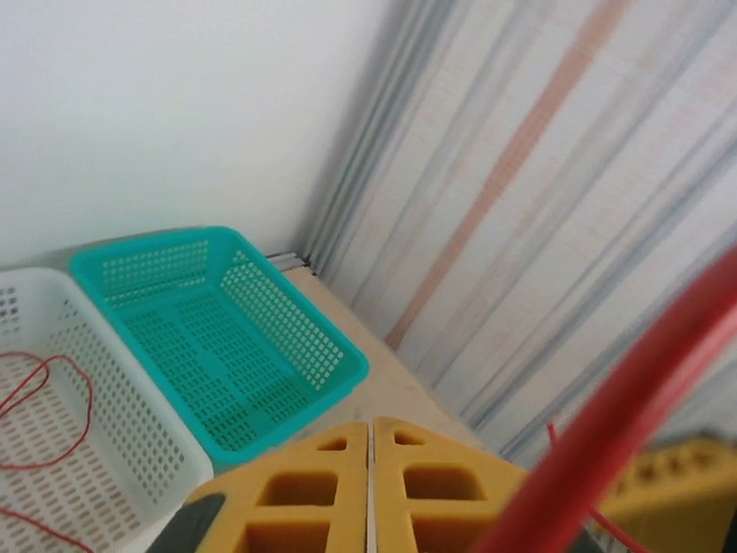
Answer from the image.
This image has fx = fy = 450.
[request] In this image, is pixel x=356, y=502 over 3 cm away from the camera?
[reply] yep
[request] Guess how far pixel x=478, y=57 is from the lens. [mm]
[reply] Looks like 702 mm.
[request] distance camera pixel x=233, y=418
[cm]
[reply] Close to 59.6 cm.
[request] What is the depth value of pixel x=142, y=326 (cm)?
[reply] Maybe 64.8 cm.
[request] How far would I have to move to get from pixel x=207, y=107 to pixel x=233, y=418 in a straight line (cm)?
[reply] Around 43.3 cm.
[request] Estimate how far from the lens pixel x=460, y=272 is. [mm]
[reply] Around 799 mm.
